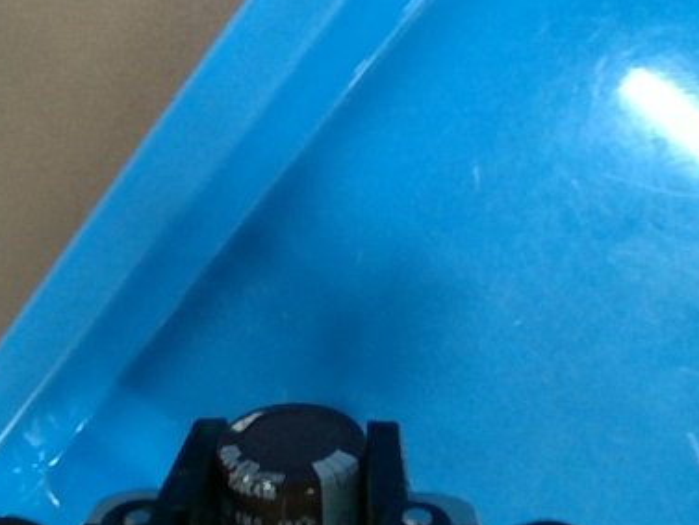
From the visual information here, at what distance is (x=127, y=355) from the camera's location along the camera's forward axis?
0.173 m

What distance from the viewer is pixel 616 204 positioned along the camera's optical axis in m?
0.153

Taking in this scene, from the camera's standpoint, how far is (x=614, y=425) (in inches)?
6.74

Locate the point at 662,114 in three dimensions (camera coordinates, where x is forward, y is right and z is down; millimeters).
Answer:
(146, 64, -31)

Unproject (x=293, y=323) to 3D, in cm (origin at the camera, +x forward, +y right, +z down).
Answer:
(17.0, -1.3, 1.4)

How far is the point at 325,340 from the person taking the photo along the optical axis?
171 millimetres

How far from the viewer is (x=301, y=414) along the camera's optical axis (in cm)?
15.2

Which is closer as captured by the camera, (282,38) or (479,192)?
(282,38)

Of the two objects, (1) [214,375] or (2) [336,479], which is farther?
(1) [214,375]

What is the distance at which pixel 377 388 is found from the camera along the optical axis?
0.571 feet

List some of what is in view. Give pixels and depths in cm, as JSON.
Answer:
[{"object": "electrolytic capacitor", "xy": [280, 503], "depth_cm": 13.2}]

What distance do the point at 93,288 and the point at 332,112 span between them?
2.38 inches

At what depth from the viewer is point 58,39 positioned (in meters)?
0.155

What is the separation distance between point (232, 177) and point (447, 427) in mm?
82

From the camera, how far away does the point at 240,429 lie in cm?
14.7

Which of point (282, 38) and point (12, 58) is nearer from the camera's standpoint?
point (282, 38)

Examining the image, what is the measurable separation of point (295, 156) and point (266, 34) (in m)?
0.038

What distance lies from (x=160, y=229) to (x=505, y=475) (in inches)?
4.08
